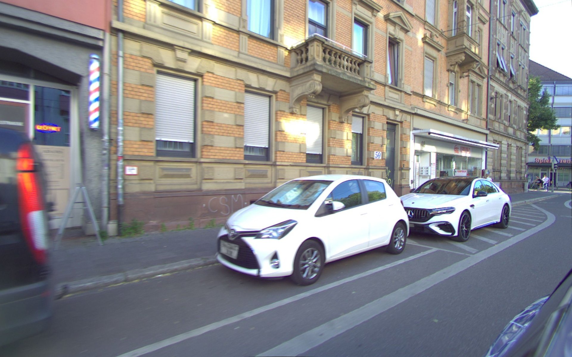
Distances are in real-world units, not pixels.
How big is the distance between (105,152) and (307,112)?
20.0 feet

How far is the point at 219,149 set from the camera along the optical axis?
26.1ft

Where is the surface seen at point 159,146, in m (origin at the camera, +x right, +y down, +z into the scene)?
(-3.13, -0.69, 7.54)

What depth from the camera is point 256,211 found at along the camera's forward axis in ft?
15.0

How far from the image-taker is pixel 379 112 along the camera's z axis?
41.5 ft

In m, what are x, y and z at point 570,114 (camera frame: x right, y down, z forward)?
(45.80, -9.29, 46.98)

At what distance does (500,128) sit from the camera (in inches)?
878

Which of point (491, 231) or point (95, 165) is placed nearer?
point (95, 165)

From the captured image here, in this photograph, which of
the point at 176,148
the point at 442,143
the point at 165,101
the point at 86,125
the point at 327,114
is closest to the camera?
the point at 86,125

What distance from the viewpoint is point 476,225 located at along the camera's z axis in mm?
7353

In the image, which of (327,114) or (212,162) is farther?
(327,114)

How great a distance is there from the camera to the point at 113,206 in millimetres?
6321

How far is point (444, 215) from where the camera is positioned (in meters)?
6.77

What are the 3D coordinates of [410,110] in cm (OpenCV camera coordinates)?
(616, -297, 1416)

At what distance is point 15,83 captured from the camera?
6199 mm

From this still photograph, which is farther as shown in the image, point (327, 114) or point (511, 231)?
point (327, 114)

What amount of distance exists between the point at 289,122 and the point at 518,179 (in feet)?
87.9

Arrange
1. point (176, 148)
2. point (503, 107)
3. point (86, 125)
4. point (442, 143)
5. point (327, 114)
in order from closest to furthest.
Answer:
1. point (86, 125)
2. point (176, 148)
3. point (327, 114)
4. point (442, 143)
5. point (503, 107)

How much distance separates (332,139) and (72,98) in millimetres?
7754

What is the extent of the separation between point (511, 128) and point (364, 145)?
19.9 metres

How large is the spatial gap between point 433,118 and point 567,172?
49086 mm

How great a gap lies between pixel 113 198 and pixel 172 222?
1.38 m

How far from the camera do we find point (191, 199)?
7.40m
